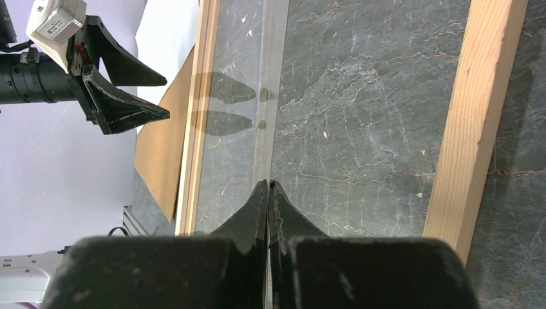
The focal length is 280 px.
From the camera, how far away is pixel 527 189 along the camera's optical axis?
0.394ft

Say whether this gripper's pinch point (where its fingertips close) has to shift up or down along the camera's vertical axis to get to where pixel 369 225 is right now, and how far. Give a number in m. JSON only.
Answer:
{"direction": "down", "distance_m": 0.028}

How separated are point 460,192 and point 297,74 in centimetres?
15.6

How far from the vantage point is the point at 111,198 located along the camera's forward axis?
2.516ft

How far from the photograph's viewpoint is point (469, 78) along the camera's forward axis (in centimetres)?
12.0

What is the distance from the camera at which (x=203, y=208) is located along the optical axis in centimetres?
37.4

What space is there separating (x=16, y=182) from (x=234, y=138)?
2.119ft

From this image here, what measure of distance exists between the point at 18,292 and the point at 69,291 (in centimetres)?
53.5

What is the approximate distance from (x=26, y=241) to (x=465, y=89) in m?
0.898

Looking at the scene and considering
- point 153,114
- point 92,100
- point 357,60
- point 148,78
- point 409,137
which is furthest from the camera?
point 148,78

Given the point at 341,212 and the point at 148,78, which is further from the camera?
the point at 148,78

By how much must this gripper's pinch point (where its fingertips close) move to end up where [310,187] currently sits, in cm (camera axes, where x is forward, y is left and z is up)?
(7.2, -3.2, -0.8)

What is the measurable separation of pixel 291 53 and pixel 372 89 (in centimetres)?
9.3

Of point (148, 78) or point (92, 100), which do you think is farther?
point (148, 78)

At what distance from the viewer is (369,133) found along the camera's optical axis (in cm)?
18.2

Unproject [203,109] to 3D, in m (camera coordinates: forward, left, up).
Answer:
(0.374, 0.091, 0.061)

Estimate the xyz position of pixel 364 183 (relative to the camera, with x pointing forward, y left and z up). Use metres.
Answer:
(0.183, -0.061, -0.019)

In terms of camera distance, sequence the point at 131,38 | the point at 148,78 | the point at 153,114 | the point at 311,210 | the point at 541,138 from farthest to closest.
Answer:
the point at 131,38
the point at 148,78
the point at 153,114
the point at 311,210
the point at 541,138

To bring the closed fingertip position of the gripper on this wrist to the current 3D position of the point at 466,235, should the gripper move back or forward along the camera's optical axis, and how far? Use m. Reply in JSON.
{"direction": "back", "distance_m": 0.022}

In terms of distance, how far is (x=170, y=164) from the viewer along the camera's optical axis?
1.557ft

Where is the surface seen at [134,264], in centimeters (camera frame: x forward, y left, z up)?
(3.2, 1.6, -1.2)

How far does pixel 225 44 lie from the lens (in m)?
0.343

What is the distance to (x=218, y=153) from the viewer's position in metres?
0.346

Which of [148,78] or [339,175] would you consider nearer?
[339,175]

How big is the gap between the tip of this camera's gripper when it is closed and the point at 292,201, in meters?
0.092

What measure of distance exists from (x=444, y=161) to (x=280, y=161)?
0.144 meters

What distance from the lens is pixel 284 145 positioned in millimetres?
248
